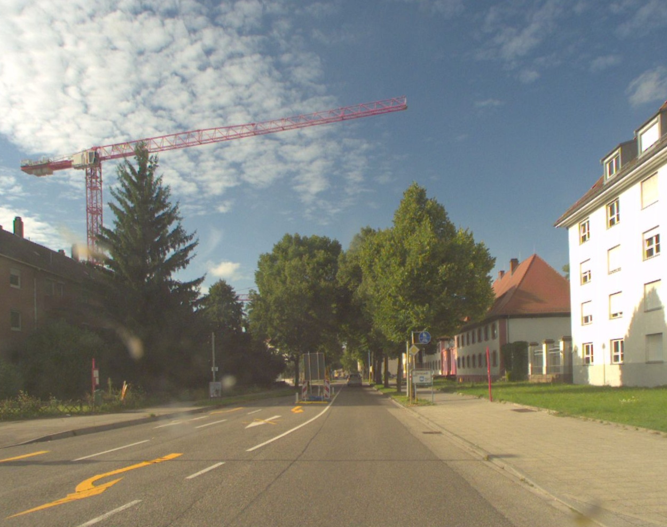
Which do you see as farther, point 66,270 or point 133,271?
point 66,270

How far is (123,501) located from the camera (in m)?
6.05

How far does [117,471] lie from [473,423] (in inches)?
426

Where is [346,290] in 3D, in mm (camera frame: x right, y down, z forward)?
(1369, 3107, 58409)

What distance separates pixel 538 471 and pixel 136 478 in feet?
20.5

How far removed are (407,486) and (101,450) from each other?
715cm

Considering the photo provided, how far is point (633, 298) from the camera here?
2978 cm

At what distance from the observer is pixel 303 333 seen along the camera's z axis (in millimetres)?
48279

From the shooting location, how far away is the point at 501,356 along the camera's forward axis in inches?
2114

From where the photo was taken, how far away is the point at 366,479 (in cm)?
740

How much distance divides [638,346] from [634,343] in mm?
471

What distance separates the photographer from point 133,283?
35152 millimetres

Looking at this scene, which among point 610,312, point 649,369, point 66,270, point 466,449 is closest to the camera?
point 466,449

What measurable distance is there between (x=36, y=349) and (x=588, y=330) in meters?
35.0

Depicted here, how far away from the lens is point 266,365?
62.5 meters

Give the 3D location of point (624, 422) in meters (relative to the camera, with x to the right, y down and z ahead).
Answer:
(7.38, 3.96, 12.91)

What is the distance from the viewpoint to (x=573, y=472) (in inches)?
296

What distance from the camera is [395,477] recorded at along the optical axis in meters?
7.45

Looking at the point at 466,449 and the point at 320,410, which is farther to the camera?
the point at 320,410

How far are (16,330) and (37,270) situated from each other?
459cm

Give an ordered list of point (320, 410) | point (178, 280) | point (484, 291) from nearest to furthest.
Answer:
point (320, 410) → point (484, 291) → point (178, 280)

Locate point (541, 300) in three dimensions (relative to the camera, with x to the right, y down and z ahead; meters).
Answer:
(21.72, 4.00, 55.58)

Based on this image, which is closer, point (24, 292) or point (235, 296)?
point (24, 292)
